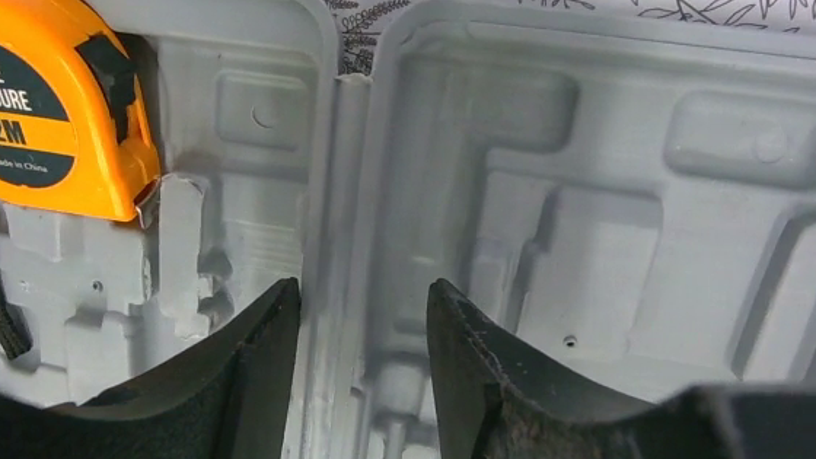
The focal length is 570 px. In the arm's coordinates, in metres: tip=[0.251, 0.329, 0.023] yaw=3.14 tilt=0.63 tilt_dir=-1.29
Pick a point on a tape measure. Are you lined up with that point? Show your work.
Tape measure: at (18, 83)
Spot straight below the gripper: (363, 292)
Error right in the picture ≈ -0.079 m
Error up in the picture ≈ 0.055 m
Picture right, in the arm's axes = (cos(yaw), sin(yaw)) = (cos(3.14), sin(3.14)) = (-1.000, 0.002)
Picture up, in the arm's axes = (-sin(yaw), cos(yaw)) = (-0.002, -1.000)
Move = error right × picture right + error up × picture up = -0.079 × (-1.000, 0.002) + 0.055 × (-0.002, -1.000) = (0.079, -0.055) m
New position = tip + move = (0.251, 0.329) + (0.079, -0.055) = (0.330, 0.274) m
Distance to move = √(0.079² + (-0.055)²) = 0.096 m
Lined up (within 0.02 m)? 0.096 ≥ 0.02, so no
